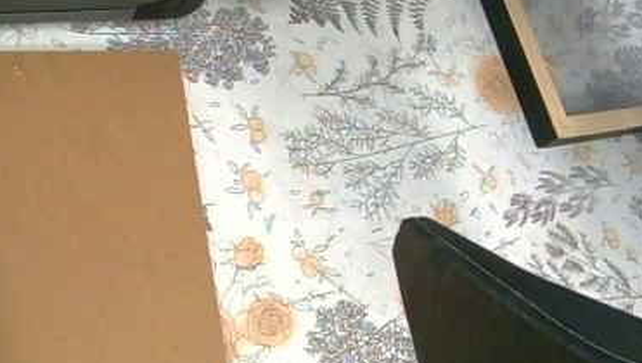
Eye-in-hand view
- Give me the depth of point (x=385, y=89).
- 0.506m.
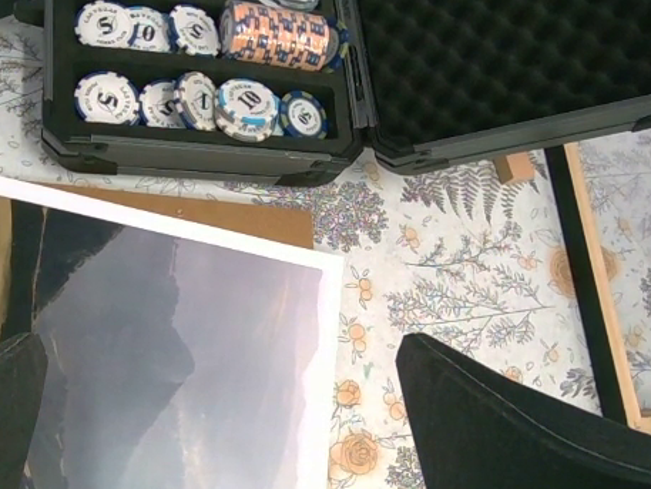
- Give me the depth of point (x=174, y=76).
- 0.388m.
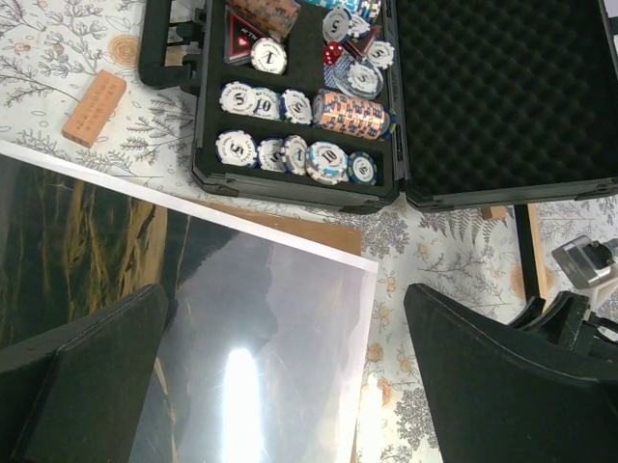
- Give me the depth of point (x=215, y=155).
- 0.372m.
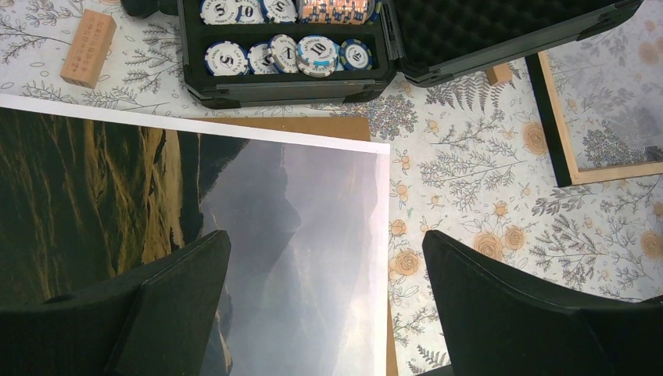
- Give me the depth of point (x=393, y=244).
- 0.371m.
